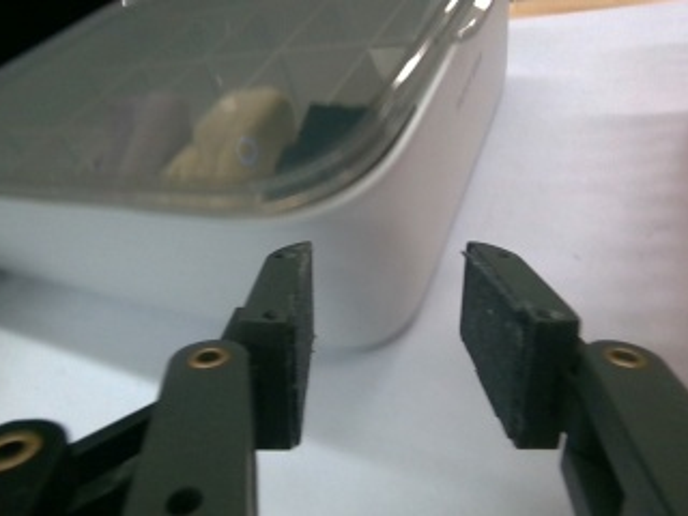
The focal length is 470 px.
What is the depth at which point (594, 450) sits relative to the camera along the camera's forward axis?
0.07 metres

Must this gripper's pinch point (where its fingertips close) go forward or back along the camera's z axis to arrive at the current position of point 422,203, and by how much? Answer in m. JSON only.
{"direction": "forward", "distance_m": 0.045}

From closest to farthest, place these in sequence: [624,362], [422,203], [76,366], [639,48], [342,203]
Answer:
1. [624,362]
2. [342,203]
3. [422,203]
4. [76,366]
5. [639,48]

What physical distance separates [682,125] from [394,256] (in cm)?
17.6

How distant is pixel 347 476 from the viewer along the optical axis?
6.05 inches

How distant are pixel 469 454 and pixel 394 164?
94 millimetres

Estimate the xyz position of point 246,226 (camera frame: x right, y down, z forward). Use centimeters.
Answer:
(-2.7, -0.9, 13.2)

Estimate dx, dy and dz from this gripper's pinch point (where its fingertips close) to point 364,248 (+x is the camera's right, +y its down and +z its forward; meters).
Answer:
(-0.005, -0.009, 0.025)

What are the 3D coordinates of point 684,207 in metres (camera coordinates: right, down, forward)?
(0.140, -0.021, 0.188)

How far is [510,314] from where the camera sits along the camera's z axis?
0.08 meters

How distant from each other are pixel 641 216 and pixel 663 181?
2.4 centimetres

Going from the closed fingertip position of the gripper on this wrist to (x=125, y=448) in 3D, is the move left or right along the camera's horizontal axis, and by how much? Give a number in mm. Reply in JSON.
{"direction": "left", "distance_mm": 41}

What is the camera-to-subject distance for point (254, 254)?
5.70 inches

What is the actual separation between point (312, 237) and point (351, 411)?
73 mm

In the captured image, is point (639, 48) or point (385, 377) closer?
point (385, 377)

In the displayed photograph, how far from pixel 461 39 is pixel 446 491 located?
153 millimetres

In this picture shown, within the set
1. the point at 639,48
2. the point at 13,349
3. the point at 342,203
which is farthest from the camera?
the point at 639,48

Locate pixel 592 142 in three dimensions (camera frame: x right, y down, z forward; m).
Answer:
(0.125, -0.058, 0.232)

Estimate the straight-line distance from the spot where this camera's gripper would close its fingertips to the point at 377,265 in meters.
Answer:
0.03

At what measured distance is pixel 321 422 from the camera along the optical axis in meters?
0.17

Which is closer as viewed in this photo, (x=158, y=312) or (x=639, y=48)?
(x=158, y=312)

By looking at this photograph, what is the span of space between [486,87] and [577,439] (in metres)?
0.20

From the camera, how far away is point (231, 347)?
71 mm

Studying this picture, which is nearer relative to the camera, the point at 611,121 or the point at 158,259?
the point at 158,259

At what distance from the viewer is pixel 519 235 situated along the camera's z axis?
20.4 centimetres

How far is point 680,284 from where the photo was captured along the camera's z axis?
165mm

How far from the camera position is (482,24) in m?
0.19
